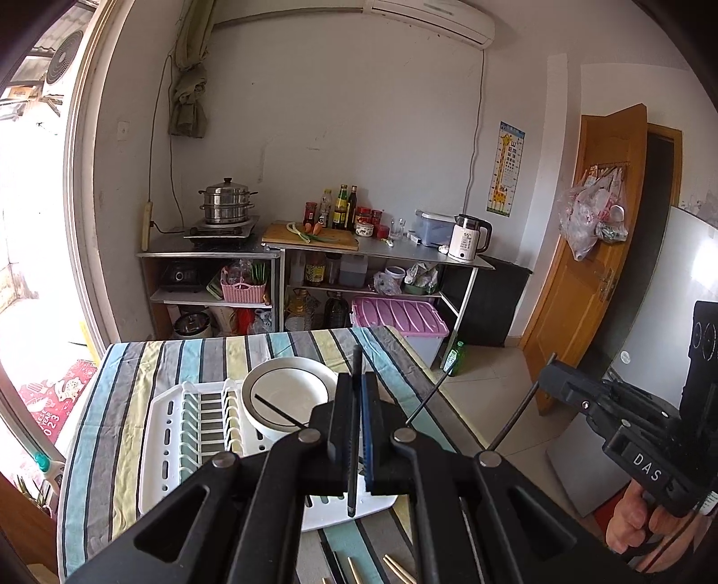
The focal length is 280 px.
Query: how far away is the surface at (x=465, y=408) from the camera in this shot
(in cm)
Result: Approximately 142 centimetres.
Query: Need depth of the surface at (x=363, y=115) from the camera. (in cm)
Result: Approximately 131 centimetres.
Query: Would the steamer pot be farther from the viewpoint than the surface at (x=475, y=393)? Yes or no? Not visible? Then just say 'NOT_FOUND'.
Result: No.
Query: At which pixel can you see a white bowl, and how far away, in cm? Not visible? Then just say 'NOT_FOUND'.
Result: (x=287, y=390), 41 centimetres
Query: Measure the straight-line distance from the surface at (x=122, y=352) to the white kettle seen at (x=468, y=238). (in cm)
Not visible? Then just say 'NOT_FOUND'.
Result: Approximately 146 centimetres.
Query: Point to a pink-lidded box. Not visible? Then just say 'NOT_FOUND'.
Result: (x=399, y=319)
